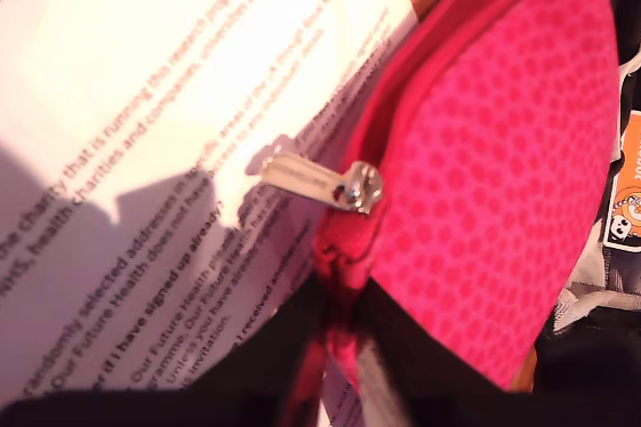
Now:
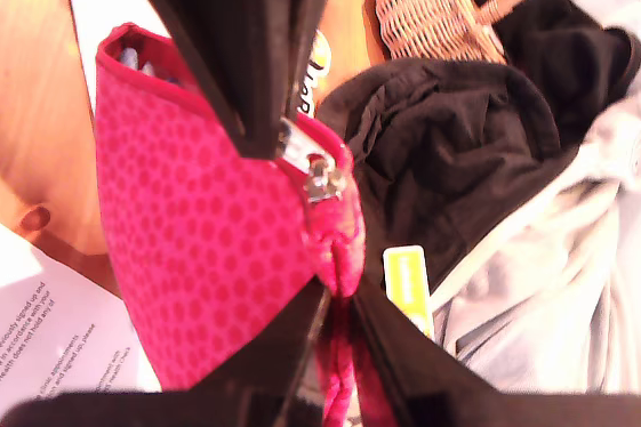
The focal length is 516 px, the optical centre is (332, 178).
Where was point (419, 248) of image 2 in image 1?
out of view
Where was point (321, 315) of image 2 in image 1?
on the gripper
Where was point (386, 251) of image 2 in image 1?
[632, 113]
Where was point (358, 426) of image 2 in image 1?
[580, 303]
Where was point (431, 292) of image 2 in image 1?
out of view
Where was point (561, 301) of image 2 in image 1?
out of view
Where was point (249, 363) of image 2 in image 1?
on the gripper
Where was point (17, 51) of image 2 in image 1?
out of view
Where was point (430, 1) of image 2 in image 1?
out of view
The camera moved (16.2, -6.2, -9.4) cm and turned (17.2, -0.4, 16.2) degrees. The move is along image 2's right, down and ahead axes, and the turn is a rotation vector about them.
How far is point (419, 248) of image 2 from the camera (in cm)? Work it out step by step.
Same point in image 1: out of view, so can't triangulate
Depth ≈ 47.3 cm
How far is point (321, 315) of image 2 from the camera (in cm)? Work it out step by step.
Same point in image 1: it moves with the camera, so can't triangulate
Depth ≈ 10.4 cm
